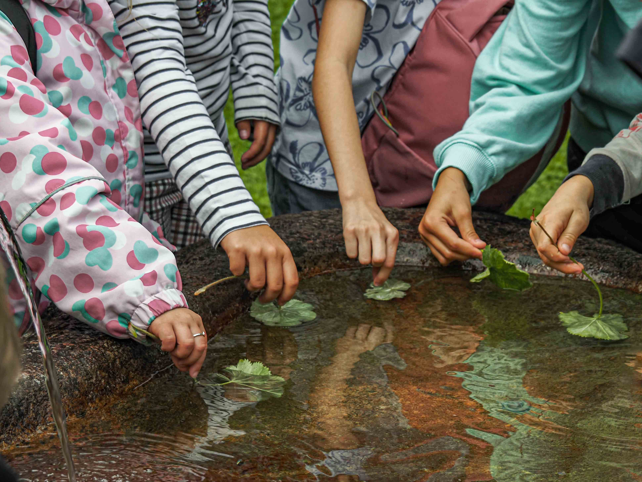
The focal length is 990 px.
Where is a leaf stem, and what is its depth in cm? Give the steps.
Position in the image: (572, 259)
Endpoints: (533, 209), (603, 305)
Size in pixels = √((603 − 533)² + (305 − 209)²) = 119 px
Physical size ≈ 13.1 cm
Distance from the camera = focal length × physical size / size in pixels = 990 × 13.1 / 119 = 109.0 cm
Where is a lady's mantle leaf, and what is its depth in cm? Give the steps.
Position in the image: (251, 378)
Endpoints: (194, 378), (283, 384)
Size in pixels = √((283 − 194)² + (384 − 378)²) = 89 px
Physical size ≈ 8.8 cm
Distance from the camera = focal length × physical size / size in pixels = 990 × 8.8 / 89 = 97.9 cm
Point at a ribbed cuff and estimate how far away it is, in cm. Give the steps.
Position in the image: (467, 166)
Endpoints: (442, 150), (491, 181)
Size in pixels = √((491 − 442)² + (181 − 150)²) = 58 px
Physical size ≈ 7.3 cm
Distance from the camera = focal length × physical size / size in pixels = 990 × 7.3 / 58 = 124.6 cm
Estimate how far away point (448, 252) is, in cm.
117.6
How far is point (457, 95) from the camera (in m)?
1.383
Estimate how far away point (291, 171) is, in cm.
154.1
